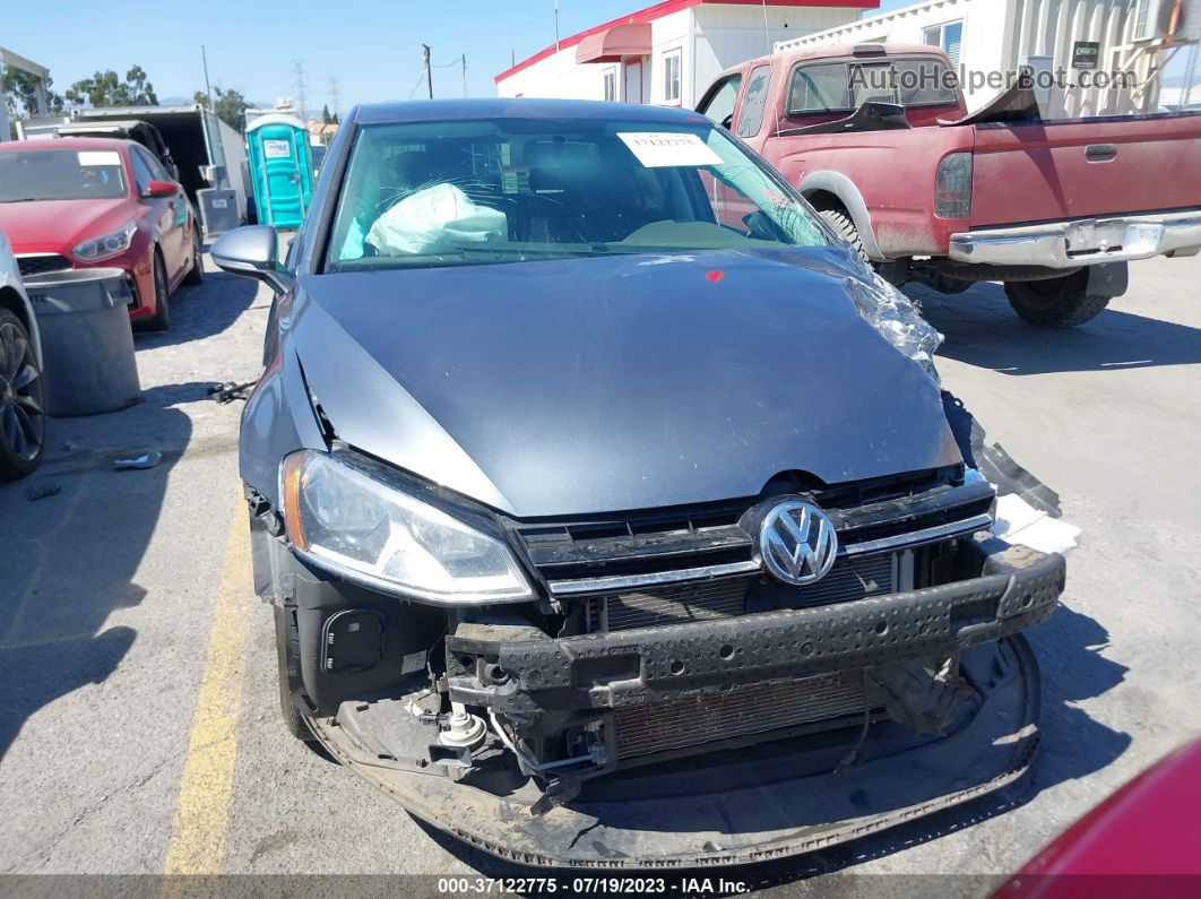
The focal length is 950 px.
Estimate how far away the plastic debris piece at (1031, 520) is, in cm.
407.8
